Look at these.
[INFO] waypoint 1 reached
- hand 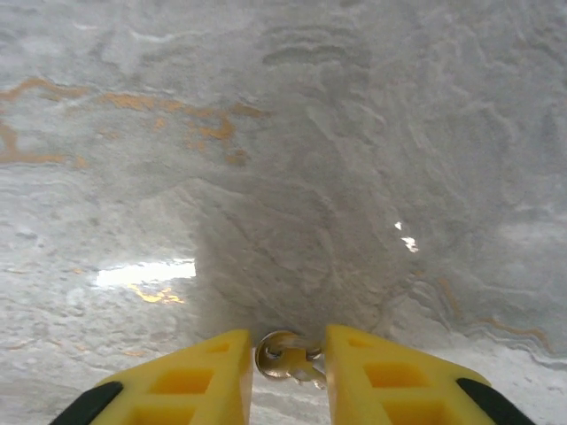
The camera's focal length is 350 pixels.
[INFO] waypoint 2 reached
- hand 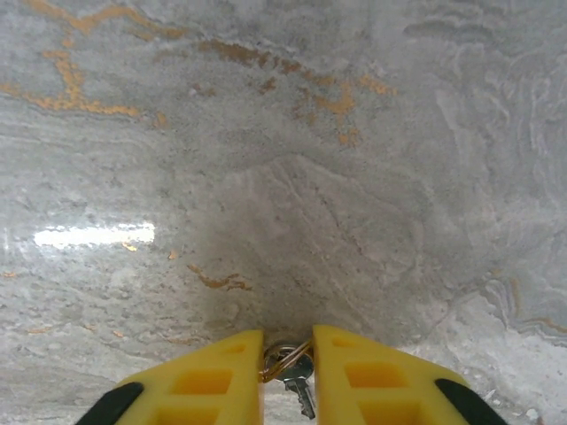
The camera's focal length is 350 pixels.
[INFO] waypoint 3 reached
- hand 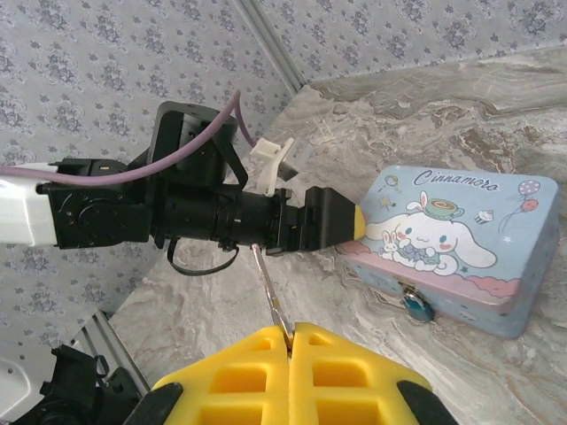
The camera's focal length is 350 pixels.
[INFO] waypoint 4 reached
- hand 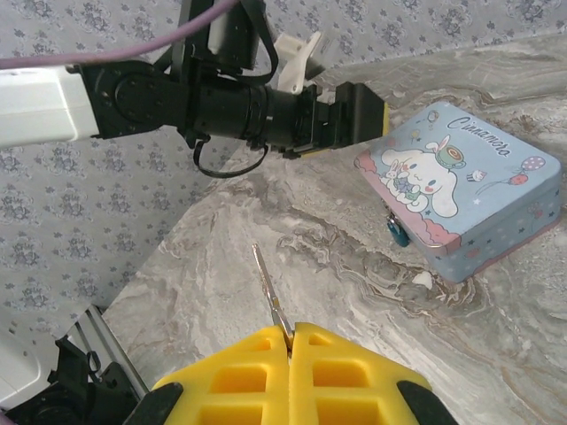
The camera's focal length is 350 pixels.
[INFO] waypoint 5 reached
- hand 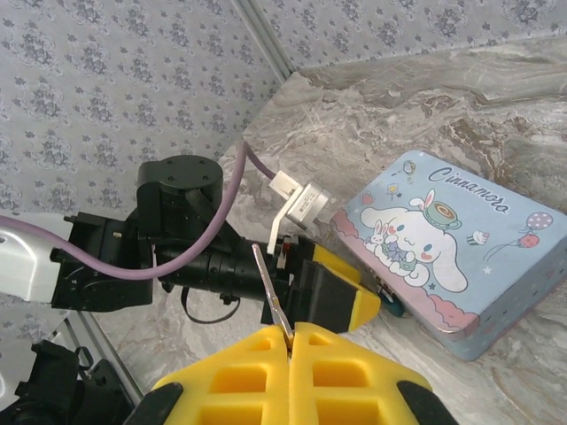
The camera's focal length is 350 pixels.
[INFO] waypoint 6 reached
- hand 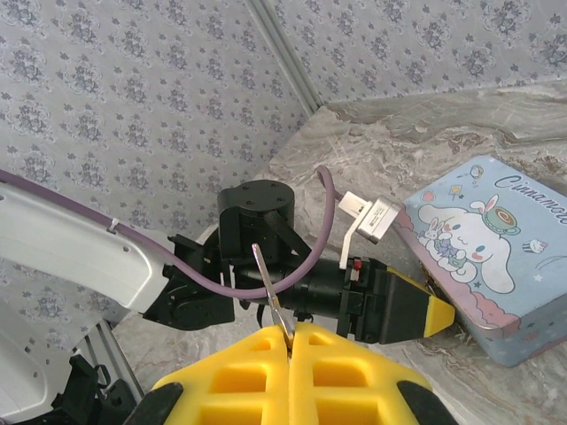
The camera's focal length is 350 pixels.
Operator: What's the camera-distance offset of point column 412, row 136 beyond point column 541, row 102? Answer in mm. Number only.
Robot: 105
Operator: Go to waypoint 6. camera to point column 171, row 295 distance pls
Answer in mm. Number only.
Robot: 303
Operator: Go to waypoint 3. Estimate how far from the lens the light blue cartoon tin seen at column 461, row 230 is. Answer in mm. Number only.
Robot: 306
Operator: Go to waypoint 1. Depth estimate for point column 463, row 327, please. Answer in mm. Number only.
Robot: 94
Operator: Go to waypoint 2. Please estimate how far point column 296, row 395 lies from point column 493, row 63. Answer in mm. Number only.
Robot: 98
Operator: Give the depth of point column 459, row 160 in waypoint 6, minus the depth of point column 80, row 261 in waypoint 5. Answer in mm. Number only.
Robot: 232
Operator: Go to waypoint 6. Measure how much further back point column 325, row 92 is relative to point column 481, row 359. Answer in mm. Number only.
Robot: 592
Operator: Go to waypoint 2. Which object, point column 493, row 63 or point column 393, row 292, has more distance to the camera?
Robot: point column 393, row 292
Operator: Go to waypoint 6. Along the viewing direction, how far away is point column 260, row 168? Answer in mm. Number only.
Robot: 895
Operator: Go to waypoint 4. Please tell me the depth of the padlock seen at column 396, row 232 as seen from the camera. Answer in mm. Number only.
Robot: 395
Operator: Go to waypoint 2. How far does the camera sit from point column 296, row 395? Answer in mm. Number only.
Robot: 102
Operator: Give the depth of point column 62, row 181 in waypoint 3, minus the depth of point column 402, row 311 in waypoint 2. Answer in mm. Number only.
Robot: 178
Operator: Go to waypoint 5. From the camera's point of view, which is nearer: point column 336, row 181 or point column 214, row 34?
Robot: point column 336, row 181
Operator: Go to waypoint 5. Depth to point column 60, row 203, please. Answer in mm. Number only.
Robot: 648
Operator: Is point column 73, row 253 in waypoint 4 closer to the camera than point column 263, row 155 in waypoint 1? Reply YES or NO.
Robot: NO
